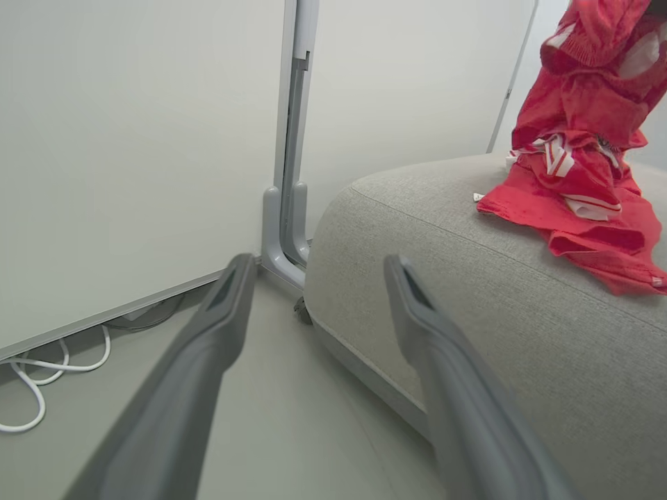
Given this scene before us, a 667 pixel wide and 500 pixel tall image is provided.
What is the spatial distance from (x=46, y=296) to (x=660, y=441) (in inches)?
27.65

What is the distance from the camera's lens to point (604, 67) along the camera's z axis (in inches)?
13.87

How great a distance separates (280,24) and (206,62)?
0.505ft

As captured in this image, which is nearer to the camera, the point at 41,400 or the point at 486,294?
the point at 486,294

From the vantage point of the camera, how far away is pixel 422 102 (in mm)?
940

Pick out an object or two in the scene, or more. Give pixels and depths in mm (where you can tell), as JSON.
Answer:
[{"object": "seat", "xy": [511, 333], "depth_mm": 319}, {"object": "grey post", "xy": [286, 208], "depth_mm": 759}, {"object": "clothing", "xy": [581, 125], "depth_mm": 376}, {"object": "coiled white cable", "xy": [26, 388]}]

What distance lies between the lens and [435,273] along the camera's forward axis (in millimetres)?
369

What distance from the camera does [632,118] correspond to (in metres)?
0.357

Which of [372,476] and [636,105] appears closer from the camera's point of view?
[636,105]

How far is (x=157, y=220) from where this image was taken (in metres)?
0.547

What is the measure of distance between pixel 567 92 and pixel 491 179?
13.3 cm

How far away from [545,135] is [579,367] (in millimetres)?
277

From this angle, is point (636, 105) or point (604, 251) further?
point (636, 105)

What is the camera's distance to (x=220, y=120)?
1.811 ft

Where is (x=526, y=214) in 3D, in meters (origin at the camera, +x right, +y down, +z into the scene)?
(0.198, -0.037, 0.344)

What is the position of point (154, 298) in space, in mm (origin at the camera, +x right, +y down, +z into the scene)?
(-322, 88, 608)

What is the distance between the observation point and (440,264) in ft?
1.202

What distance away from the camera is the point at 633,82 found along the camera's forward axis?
34.5cm
